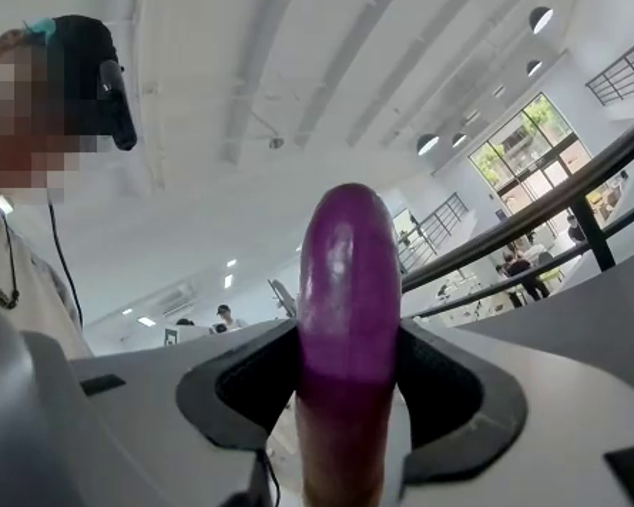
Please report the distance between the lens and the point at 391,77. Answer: Roughly 3.31 metres.
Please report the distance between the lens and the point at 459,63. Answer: Roughly 3.08 metres.
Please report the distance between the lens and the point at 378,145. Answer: Roughly 5.45 metres.
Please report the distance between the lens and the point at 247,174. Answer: Roughly 3.59 metres.
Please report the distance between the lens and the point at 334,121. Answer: Roughly 3.90 metres.
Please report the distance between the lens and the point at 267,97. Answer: Roughly 2.50 metres.
